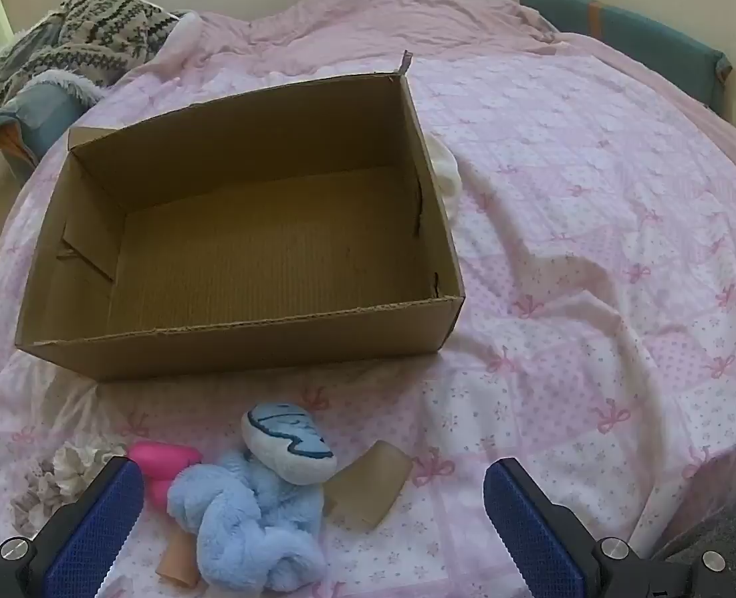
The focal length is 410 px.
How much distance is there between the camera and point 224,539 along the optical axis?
0.481 ft

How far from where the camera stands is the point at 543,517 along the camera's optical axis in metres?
0.08

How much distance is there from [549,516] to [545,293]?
10.62 inches

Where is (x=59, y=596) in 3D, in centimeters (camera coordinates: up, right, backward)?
(-5.5, -5.6, -4.5)

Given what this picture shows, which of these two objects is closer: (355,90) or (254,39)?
(355,90)

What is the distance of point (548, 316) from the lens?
0.991ft

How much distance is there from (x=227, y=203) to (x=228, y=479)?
0.26m

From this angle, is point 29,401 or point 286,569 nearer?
point 286,569

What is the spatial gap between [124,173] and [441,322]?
0.29 m

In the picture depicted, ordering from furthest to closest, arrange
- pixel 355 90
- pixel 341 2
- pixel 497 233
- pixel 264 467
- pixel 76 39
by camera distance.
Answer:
pixel 341 2 → pixel 76 39 → pixel 497 233 → pixel 355 90 → pixel 264 467

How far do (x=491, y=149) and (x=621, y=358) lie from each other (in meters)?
0.32

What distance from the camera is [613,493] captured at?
0.18 meters

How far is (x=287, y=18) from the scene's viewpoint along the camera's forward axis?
48.32 inches

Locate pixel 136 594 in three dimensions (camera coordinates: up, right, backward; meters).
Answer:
(-0.161, -0.123, -0.155)

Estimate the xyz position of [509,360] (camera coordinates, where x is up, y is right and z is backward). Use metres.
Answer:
(-0.038, 0.094, -0.260)

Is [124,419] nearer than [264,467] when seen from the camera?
No

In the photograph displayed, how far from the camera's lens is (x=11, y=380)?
0.862ft

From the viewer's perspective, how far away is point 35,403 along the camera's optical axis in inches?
9.86

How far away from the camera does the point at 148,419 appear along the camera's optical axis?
9.87 inches

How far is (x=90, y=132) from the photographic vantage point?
300 mm

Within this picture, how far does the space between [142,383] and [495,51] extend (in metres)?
1.11

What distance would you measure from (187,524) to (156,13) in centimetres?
120.9

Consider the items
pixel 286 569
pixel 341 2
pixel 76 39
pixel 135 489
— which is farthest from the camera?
pixel 341 2
